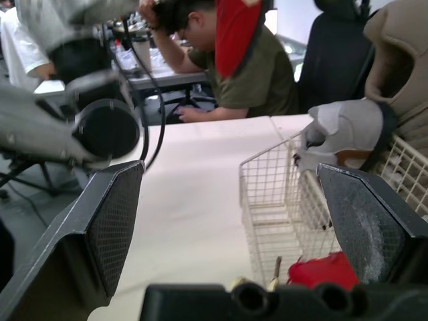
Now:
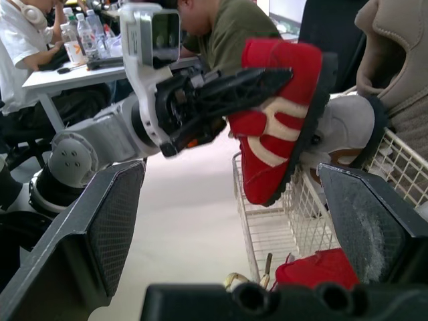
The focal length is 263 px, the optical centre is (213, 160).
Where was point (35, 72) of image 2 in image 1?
[46, 81]
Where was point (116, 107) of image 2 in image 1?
moved
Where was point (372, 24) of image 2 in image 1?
[381, 33]
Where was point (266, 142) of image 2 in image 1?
moved
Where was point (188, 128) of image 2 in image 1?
moved
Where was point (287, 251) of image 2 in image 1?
[291, 262]
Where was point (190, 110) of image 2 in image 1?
moved
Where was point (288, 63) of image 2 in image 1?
moved
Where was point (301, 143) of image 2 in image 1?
moved
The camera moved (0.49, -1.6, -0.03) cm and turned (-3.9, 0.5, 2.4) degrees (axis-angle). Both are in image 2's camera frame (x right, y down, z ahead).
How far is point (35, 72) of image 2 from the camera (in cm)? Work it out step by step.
Match in image 1: (46, 81)
Lens distortion: small
Without the rotation = (46, 81) rotated by (3.9, -0.5, -2.4) degrees = (35, 68)
Parallax in y = 68 - 72 = -4 px, too small to triangulate
Depth ≈ 118.8 cm
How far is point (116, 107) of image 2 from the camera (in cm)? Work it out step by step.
Match in image 1: it moved, so can't triangulate
Depth ≈ 24.3 cm
